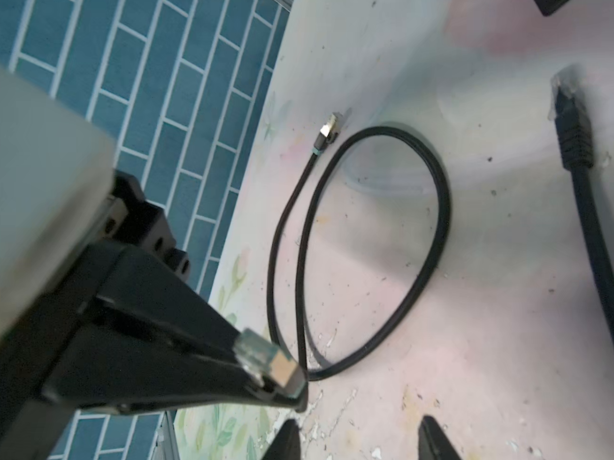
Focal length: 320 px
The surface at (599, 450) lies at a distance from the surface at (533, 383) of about 2.8 cm.
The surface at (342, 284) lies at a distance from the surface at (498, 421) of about 14.0 cm.
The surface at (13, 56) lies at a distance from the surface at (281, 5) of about 39.2 cm.
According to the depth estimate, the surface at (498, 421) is 12.5 cm from the camera.
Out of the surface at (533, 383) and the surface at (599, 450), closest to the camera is the surface at (599, 450).
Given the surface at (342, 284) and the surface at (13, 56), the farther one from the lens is the surface at (13, 56).
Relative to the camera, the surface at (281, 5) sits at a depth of 61.3 cm.
